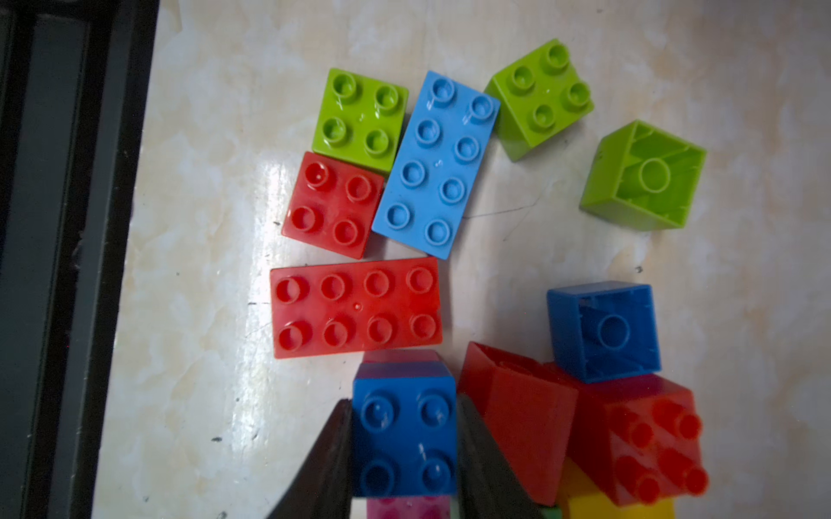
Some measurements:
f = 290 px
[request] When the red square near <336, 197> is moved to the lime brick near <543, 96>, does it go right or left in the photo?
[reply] right
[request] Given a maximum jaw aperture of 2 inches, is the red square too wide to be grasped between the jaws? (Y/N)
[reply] N
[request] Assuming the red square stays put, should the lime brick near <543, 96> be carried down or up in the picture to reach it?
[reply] down
